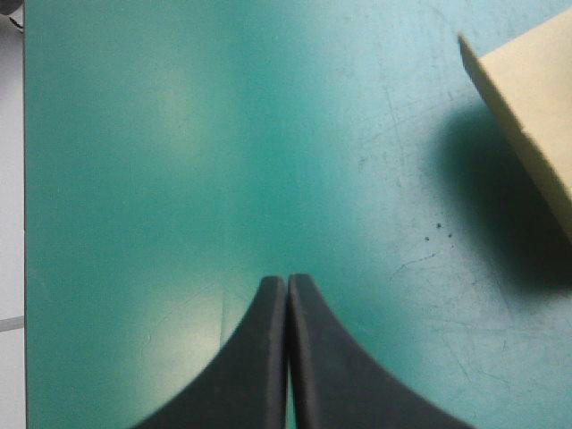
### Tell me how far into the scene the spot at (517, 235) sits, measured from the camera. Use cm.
Looks like 33.0 centimetres.

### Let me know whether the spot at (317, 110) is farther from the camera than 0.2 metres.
Yes.

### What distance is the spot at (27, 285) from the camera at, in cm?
Approximately 41.3 centimetres.

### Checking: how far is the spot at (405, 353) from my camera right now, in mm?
Its depth is about 333 millimetres.

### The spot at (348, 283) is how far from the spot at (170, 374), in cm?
16.6 centimetres

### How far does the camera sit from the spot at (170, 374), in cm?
About 36.8 centimetres.

